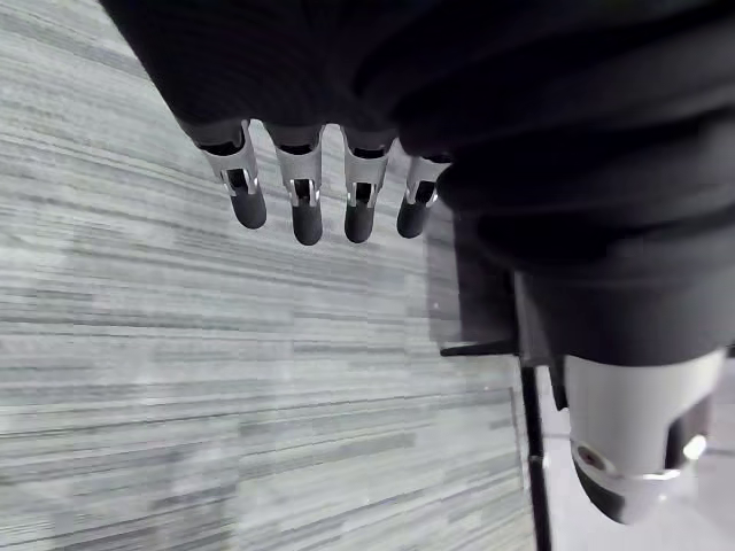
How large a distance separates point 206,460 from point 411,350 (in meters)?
0.479

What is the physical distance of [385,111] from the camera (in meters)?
0.067

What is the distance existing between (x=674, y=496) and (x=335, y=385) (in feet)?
3.163

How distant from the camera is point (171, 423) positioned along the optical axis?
521mm

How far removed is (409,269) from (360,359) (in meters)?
0.275

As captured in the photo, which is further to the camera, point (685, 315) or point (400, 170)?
point (400, 170)

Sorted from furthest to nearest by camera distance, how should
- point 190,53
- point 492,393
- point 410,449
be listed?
point 492,393 → point 410,449 → point 190,53

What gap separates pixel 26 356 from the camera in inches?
17.28

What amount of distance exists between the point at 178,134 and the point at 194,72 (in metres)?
0.651

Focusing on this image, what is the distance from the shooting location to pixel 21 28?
1.611 feet

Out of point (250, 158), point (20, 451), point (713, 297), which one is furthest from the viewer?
point (20, 451)

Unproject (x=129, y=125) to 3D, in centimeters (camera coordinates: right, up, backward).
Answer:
(-39.9, 25.8, -55.8)

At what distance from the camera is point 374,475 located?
2.377 ft

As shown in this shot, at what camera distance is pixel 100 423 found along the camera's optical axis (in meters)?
0.471

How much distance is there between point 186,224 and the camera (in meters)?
0.583

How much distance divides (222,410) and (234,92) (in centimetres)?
59.3

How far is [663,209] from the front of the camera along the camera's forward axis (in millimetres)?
63

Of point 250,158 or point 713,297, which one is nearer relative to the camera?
point 713,297

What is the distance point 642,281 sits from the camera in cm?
8.3

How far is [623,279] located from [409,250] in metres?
0.822

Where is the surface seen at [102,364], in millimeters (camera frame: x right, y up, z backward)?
(-383, -110, -484)

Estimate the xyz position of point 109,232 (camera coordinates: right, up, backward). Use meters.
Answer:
(-0.398, 0.079, -0.516)

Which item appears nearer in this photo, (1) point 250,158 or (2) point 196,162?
(1) point 250,158
